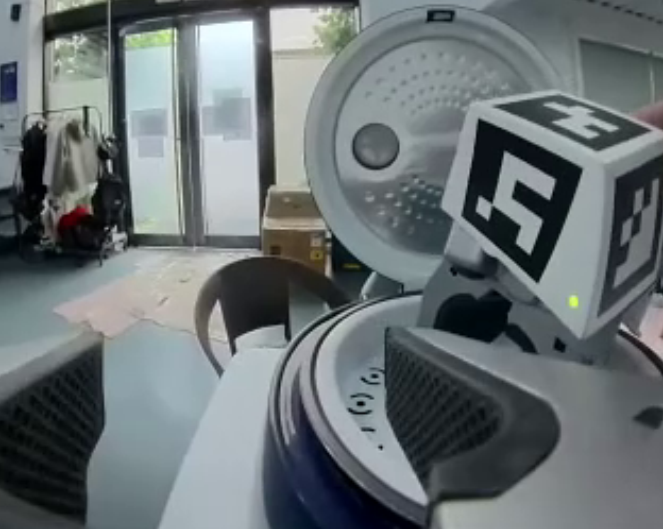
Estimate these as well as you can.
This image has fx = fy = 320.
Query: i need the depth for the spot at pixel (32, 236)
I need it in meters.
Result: 2.863
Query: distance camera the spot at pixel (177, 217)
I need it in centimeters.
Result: 343.6
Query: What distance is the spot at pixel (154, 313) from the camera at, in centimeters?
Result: 226.6
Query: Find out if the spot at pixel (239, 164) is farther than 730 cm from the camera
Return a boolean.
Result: False
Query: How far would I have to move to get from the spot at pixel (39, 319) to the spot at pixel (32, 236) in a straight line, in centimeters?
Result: 178.5
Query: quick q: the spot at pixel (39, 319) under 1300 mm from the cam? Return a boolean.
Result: False
